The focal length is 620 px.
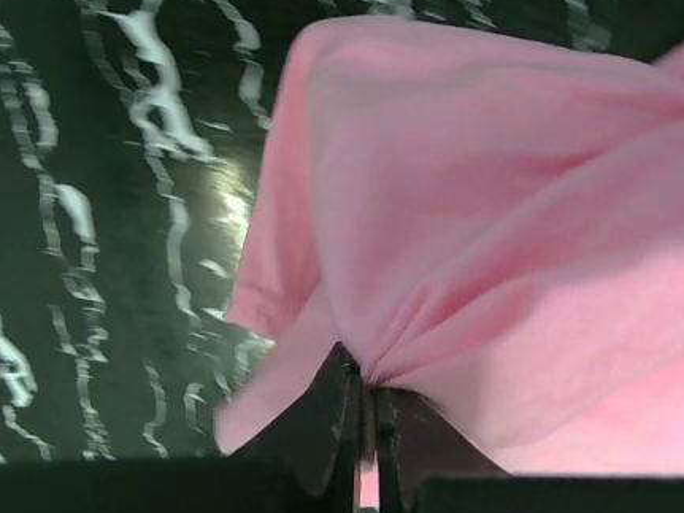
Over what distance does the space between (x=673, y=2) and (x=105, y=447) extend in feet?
1.07

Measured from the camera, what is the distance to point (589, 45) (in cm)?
24.6

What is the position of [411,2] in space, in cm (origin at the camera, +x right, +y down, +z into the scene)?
(2.8, -10.0, 24.4)

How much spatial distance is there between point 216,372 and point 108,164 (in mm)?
106

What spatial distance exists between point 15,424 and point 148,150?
0.514 feet

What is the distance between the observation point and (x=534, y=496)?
3.9 centimetres

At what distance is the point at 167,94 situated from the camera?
259 mm

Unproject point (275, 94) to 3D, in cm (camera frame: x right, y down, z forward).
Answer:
(-2.7, -6.6, 25.8)

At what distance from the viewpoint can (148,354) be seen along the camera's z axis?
0.30 metres

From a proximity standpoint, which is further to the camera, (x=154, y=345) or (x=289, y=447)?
(x=154, y=345)

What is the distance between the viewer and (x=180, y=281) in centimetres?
28.4

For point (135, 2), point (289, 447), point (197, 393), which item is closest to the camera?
point (289, 447)

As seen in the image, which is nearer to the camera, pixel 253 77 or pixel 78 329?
pixel 253 77

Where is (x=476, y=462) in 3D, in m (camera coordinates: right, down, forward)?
(0.018, 0.027, 0.079)

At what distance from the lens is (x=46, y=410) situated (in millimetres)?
308

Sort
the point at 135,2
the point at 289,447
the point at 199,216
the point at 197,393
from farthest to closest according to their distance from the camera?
the point at 197,393 > the point at 199,216 > the point at 135,2 > the point at 289,447

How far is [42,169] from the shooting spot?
0.27 meters

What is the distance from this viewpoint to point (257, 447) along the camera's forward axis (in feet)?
0.28

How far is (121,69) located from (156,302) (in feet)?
0.33

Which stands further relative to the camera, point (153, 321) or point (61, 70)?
point (153, 321)

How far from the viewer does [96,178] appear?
271mm

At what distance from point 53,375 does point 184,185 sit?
0.12 metres

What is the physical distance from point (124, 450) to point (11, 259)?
0.11 metres
